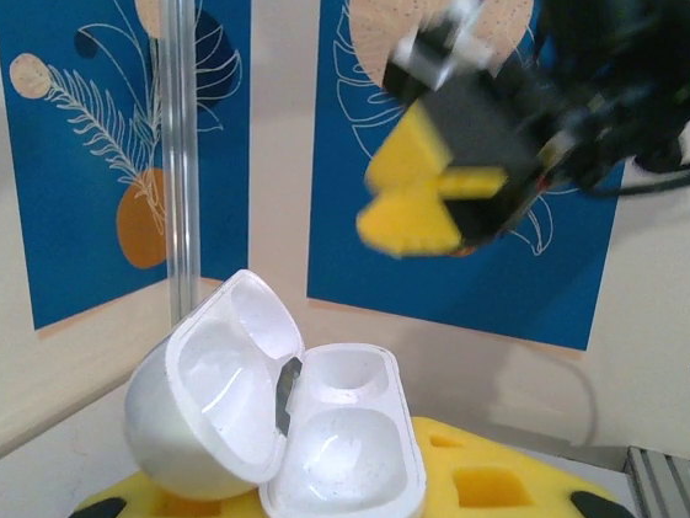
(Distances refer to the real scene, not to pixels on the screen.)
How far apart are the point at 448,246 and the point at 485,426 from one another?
0.53m

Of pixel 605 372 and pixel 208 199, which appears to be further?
pixel 208 199

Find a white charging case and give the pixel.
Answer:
[342, 462]

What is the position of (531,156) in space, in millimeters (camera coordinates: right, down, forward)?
(88, -48, 227)

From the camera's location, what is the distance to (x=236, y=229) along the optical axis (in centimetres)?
81.0

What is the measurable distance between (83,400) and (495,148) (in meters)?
0.70

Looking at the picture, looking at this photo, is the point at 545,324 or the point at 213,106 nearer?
the point at 545,324

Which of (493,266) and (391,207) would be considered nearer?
(391,207)

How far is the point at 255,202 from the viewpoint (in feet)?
2.58

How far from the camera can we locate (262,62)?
72.9cm

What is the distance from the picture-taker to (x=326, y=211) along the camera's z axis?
745 mm

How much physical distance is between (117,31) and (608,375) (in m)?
0.82

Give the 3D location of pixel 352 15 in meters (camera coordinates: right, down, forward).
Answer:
(0.010, -0.337, 0.669)

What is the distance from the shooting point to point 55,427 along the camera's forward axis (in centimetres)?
62.2

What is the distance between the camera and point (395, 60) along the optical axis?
302mm

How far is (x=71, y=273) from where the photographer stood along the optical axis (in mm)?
649

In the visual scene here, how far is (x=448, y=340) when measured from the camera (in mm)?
719

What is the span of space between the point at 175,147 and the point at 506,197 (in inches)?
25.75
